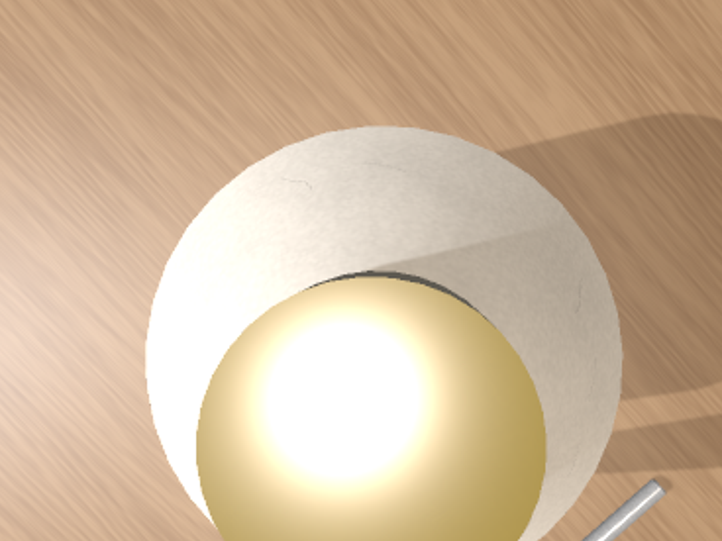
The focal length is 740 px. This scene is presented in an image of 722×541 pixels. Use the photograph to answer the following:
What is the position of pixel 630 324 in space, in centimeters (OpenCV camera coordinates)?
(7.3, 1.5, 19.4)

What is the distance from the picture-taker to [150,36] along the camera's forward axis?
7.84 inches

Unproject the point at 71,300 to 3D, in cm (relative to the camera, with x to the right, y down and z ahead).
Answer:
(-7.6, 0.8, 20.3)

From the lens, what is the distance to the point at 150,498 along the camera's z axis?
0.204 meters

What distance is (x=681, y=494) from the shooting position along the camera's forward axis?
19.5cm

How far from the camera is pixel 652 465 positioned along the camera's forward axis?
0.195 m

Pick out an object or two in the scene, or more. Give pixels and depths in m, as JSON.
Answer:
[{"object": "bottle", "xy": [383, 379], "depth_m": 0.062}]

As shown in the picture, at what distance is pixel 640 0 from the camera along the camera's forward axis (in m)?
0.191

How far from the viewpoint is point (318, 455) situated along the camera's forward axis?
63 millimetres

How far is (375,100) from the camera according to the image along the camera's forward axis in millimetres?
196

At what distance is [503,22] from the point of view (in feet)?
0.634
